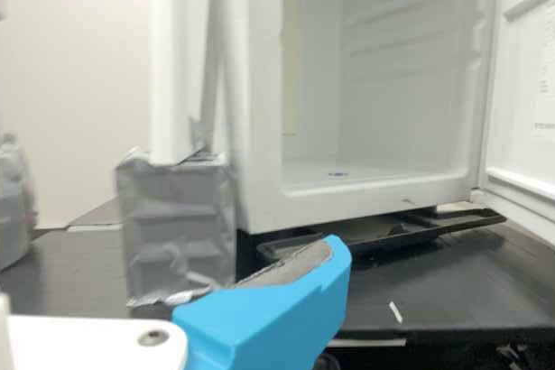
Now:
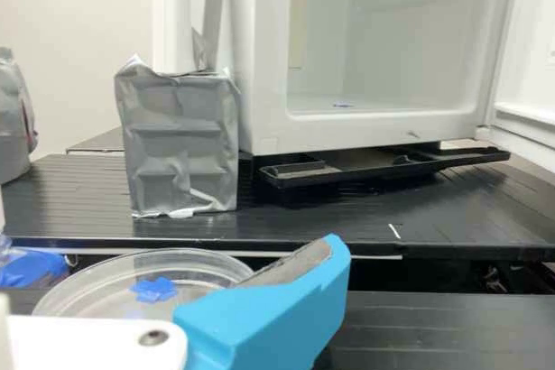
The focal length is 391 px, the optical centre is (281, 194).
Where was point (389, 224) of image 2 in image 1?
[389, 303]
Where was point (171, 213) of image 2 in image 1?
[167, 299]
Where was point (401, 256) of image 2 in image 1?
[404, 341]
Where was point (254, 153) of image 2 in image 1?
[251, 232]
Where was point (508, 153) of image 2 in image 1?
[504, 217]
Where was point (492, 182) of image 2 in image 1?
[491, 247]
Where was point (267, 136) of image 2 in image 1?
[264, 213]
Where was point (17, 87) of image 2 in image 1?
[19, 173]
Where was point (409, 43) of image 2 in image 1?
[398, 111]
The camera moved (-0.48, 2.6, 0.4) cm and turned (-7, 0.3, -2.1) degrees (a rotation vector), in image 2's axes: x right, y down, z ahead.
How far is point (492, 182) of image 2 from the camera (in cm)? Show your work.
Same point in image 1: (491, 247)
Lens distortion: small
With the camera's turn undone = (491, 247) rotated by (7, -0.3, 2.1) degrees = (485, 206)
Shift in y = 206 - 182 = 24 px
Pixels from centre = 206 - 194 = 12 px
Depth = (focal length * move down - pixels from centre * move ahead) / shift = (391 * 2.6 - 12 * 0.4) / 24 = (1016.6 - 4.8) / 24 = 1011.8 / 24 = 42.2 cm
